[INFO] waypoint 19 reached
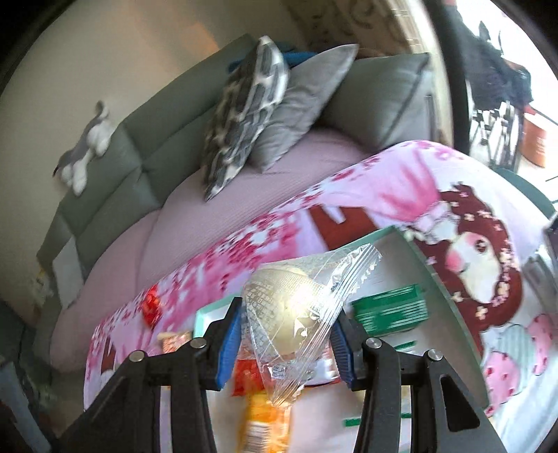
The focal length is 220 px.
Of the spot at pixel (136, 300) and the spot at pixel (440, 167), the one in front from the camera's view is the spot at pixel (440, 167).
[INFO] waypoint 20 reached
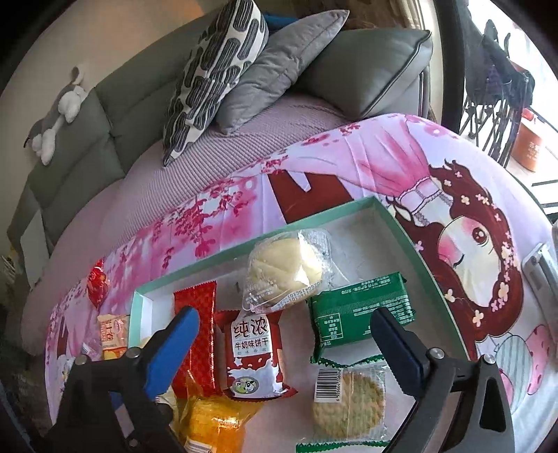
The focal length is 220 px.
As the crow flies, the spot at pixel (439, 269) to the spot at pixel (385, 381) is 10.5cm.
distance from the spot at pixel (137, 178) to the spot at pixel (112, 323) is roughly 45.6cm
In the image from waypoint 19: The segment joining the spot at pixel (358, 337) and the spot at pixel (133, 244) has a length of 91.1cm.
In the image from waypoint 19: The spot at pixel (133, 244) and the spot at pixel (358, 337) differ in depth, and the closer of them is the spot at pixel (358, 337).
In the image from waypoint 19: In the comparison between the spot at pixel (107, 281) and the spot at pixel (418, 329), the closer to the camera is the spot at pixel (418, 329).
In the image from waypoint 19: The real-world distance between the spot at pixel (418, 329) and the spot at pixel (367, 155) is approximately 37.1cm.
